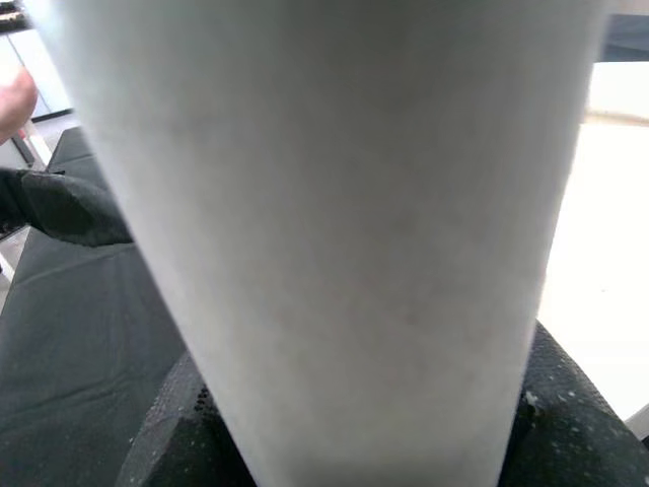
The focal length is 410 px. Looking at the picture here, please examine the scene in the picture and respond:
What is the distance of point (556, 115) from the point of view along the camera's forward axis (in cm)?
4.0

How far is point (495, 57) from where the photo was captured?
36 mm

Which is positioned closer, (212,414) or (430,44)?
(430,44)

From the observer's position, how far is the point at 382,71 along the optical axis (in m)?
0.036

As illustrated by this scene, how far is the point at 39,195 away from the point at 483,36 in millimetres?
205

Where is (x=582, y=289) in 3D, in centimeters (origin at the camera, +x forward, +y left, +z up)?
(19.3, -12.1, -2.2)

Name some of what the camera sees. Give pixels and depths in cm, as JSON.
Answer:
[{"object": "leg", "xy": [335, 202], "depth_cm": 4.1}]

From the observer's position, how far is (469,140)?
0.039 m

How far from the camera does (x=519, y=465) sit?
0.192 ft

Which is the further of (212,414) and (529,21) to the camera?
(212,414)

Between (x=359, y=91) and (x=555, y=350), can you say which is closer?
(x=359, y=91)

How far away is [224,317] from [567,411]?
1.96 inches

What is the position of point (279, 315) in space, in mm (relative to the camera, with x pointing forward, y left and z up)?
(49, 5, -9)

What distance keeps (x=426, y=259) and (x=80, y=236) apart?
189mm

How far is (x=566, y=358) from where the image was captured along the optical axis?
0.066 m

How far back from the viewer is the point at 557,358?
0.066 meters

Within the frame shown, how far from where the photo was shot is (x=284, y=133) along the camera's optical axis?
39 millimetres

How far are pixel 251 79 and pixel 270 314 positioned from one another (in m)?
0.026
